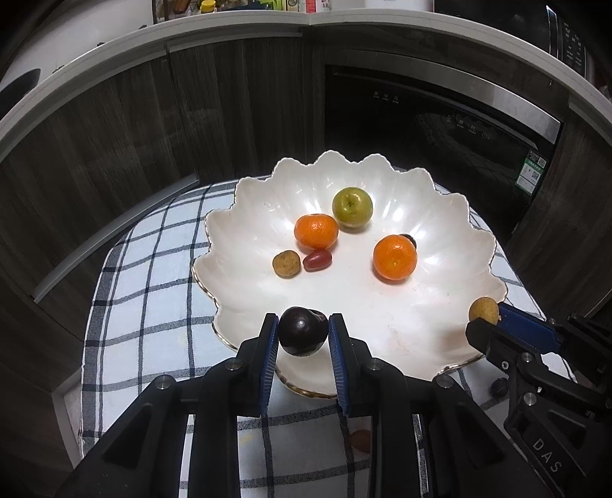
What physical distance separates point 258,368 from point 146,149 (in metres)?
0.53

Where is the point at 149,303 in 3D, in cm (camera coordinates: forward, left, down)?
(22.3, 17.4, 4.9)

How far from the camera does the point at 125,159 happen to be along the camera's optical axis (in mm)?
361

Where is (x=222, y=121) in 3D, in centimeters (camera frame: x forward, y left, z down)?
(46.9, 19.4, -33.6)

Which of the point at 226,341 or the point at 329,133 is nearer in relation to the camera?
the point at 226,341

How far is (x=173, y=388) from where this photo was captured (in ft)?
0.20

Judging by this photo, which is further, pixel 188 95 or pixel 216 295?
pixel 188 95

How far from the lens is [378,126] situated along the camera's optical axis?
50.5cm

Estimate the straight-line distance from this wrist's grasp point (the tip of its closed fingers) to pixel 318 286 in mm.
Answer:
103

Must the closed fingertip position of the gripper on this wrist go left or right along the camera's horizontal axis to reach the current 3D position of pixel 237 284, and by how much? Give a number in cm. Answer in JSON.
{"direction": "left", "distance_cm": 5.9}

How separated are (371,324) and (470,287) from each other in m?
0.11

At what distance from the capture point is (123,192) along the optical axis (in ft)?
1.32

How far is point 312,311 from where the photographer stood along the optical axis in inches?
4.53

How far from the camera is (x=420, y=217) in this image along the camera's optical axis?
0.26 meters

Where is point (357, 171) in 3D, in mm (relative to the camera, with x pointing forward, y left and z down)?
(288, -72, -118)

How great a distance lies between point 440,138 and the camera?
398 millimetres

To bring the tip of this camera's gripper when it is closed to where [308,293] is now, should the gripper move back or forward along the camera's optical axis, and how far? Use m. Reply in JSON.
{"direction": "forward", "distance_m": 0.097}

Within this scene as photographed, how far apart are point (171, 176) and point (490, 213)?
74.3 cm

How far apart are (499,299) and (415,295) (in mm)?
90

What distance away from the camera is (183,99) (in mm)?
369

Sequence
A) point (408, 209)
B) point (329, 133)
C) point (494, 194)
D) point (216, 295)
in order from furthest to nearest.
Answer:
point (329, 133) → point (494, 194) → point (408, 209) → point (216, 295)

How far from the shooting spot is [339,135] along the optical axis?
2.041 ft

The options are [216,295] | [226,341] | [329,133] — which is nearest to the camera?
[226,341]

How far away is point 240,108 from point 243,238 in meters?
0.43

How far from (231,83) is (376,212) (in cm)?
45.6

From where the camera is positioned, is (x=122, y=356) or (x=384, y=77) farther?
(x=384, y=77)

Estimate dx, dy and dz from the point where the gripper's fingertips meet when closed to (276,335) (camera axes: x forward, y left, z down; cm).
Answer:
(-2.0, 1.2, 0.1)
